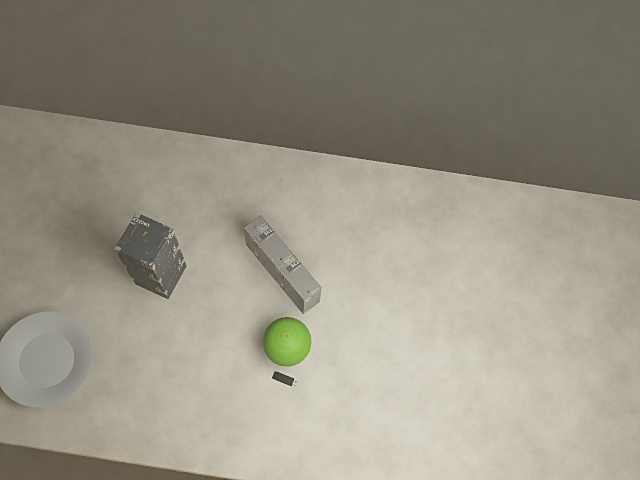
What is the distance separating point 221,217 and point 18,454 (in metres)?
0.88

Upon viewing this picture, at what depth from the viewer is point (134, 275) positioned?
1.33 m

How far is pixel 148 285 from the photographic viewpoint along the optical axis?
4.441 feet

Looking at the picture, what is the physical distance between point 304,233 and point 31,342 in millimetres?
507

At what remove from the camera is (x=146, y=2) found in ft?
7.66

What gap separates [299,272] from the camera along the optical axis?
1322 millimetres

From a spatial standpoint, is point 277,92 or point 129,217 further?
point 277,92

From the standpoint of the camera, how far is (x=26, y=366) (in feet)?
4.37

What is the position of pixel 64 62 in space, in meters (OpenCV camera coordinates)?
(-0.727, -0.505, 2.254)

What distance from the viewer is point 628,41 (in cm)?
235.3

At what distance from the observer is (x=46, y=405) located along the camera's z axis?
1298 millimetres

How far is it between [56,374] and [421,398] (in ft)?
2.02

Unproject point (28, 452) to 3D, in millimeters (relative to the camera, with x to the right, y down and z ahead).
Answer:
(-691, 504, 1878)

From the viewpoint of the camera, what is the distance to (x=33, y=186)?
145.3cm

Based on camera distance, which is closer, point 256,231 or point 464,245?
point 256,231

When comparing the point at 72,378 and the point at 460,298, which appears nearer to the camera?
the point at 72,378

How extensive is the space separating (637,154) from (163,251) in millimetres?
1521
